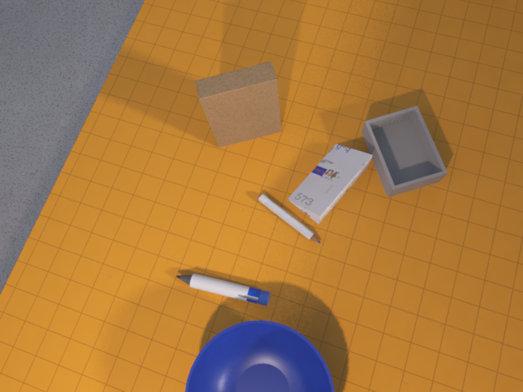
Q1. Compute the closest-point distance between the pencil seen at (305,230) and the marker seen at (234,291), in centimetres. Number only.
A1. 7.9

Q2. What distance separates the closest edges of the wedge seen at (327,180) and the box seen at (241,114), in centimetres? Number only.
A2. 6.6

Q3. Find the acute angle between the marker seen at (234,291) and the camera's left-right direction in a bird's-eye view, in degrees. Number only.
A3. 14

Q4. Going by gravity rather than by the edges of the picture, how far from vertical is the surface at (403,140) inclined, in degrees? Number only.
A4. 90

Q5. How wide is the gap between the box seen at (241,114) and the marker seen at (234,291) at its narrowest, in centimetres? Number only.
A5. 16.8

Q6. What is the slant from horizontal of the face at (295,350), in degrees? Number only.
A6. 53

